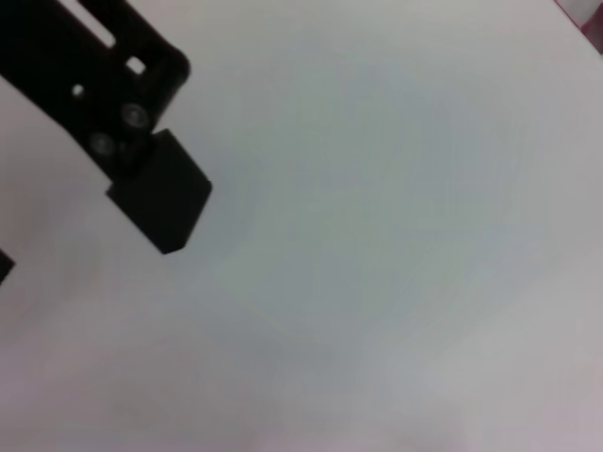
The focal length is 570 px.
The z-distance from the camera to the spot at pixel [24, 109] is two hundred thirty-seven millimetres.
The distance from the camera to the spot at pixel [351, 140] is two hundred twenty-six millimetres.
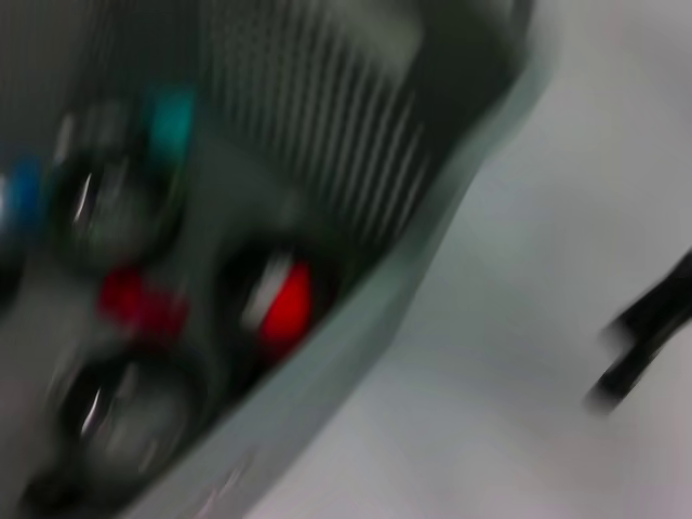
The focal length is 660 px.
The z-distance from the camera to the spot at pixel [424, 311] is three hundred eighty-five millimetres.
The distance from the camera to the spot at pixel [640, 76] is four hundred eighty-six millimetres.
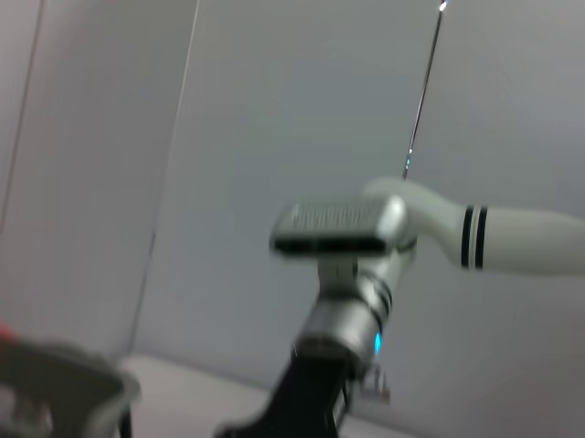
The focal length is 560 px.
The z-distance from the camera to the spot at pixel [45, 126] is five hundred ninety-five millimetres.
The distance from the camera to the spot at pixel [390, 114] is eight hundred thirty-eight millimetres.
